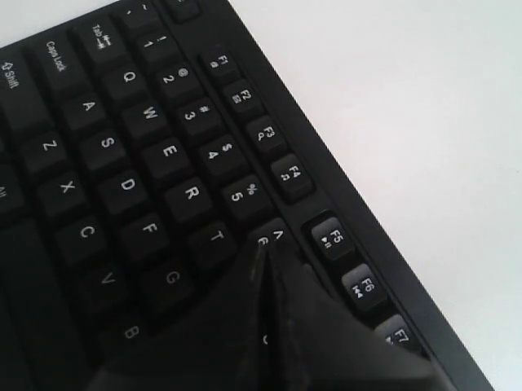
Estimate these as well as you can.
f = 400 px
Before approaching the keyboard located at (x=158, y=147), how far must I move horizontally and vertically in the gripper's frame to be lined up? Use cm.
Left by 4 centimetres, up by 3 centimetres.

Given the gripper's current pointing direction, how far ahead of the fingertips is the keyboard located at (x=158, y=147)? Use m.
0.05 metres.

